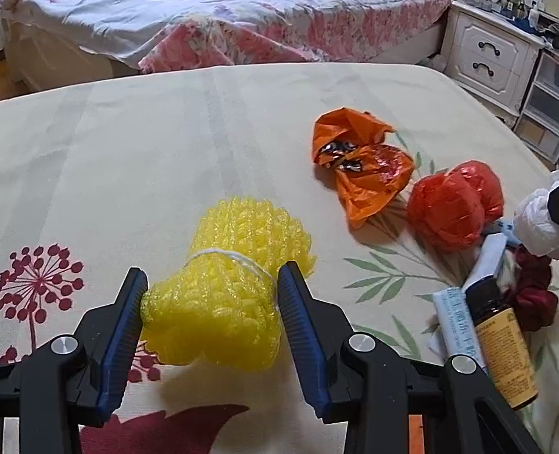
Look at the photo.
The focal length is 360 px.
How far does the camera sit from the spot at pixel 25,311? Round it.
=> Around 15 cm.
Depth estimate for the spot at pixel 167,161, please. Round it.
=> Depth: 24 cm.
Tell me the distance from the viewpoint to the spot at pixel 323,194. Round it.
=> Roughly 23 cm.
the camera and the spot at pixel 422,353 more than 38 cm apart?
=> no
